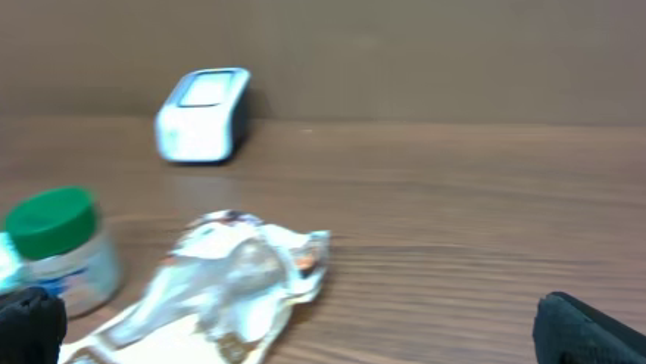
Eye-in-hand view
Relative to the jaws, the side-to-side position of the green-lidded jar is 18 cm left.
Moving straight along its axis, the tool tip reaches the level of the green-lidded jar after 21 cm.
